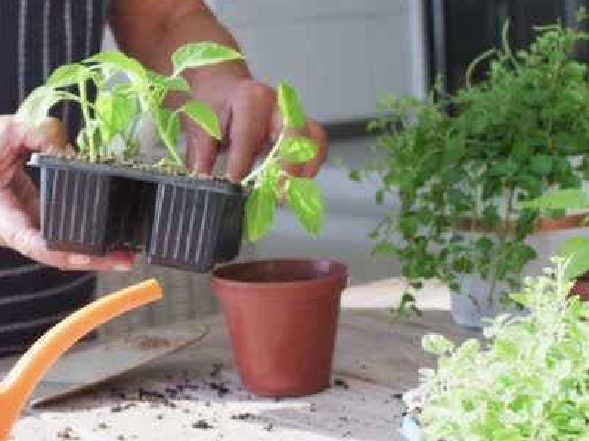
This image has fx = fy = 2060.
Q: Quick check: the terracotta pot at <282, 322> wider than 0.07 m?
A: Yes.
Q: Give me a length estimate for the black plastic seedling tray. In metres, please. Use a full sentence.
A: The maximum extent of the black plastic seedling tray is roughly 0.14 m.
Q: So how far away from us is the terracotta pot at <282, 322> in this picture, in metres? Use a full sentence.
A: The camera's distance to the terracotta pot at <282, 322> comes out to 1.48 m.
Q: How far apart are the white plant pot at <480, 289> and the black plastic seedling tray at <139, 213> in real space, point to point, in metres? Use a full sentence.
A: Measured point to point, the white plant pot at <480, 289> and the black plastic seedling tray at <139, 213> are 0.34 m apart.
